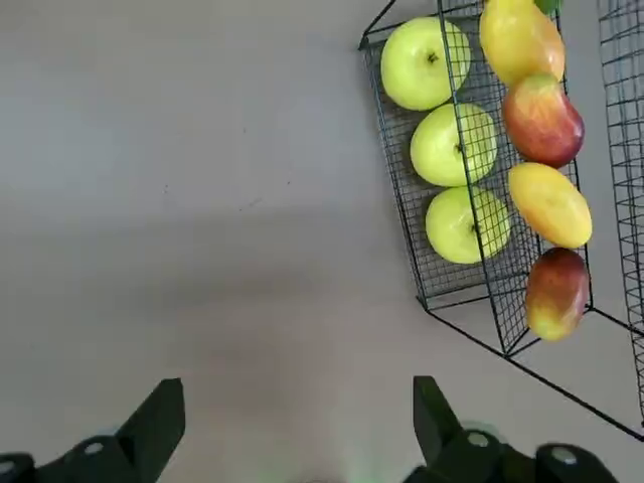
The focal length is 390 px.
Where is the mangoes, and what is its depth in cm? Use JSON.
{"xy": [550, 204], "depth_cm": 38.6}
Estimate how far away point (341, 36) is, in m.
0.558
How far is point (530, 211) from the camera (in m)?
0.401
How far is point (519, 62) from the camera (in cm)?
36.4
